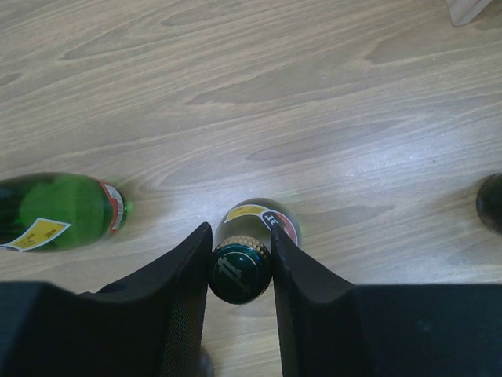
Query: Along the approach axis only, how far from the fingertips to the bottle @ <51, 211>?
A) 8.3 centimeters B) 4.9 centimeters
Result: B)
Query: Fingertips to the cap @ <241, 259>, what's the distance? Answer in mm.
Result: 26 millimeters
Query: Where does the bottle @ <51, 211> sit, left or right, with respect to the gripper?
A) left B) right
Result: A)
